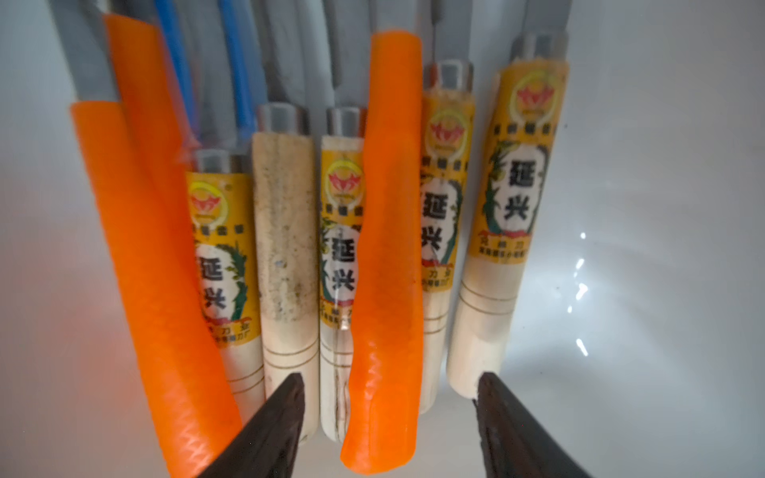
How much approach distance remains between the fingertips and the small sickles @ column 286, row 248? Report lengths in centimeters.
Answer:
2.1
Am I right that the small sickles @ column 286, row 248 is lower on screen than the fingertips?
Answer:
no
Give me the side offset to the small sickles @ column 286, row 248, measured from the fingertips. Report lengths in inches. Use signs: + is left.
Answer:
1.4
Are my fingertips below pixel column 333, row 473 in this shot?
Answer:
no
